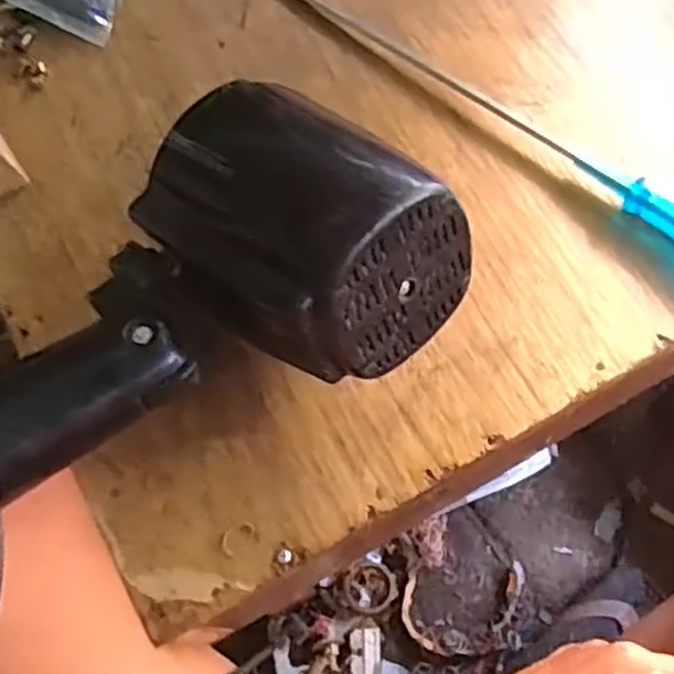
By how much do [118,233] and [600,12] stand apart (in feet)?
1.161

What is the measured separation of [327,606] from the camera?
724 mm

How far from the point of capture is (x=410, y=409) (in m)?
0.452

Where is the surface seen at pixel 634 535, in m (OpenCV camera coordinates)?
(0.282, 0.188, 0.716)

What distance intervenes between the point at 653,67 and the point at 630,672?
1.238 feet

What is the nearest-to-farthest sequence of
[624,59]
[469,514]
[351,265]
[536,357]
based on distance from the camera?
[351,265]
[536,357]
[624,59]
[469,514]

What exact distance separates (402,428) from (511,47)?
10.84 inches

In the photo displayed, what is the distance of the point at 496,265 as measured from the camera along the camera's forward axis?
0.479m

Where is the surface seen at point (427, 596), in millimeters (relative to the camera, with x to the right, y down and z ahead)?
(86, 243, 721)

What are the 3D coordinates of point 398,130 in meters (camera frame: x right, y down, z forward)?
(0.042, -0.132, 0.522)

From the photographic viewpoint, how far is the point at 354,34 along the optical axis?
0.550m

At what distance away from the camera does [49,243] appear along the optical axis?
1.697 feet

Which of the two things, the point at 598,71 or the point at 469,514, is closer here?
the point at 598,71

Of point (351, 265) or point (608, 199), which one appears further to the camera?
point (608, 199)

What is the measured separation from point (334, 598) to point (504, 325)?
1.226 ft

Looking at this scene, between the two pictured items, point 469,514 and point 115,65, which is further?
point 469,514

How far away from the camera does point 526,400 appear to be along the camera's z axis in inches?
17.54

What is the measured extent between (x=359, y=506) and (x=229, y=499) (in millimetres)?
73

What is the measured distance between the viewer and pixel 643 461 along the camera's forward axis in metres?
0.736

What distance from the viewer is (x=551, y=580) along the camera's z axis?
27.90 inches

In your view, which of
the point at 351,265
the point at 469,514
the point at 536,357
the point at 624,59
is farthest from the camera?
the point at 469,514

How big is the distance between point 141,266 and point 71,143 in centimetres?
16.4

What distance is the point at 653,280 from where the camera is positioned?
461 mm
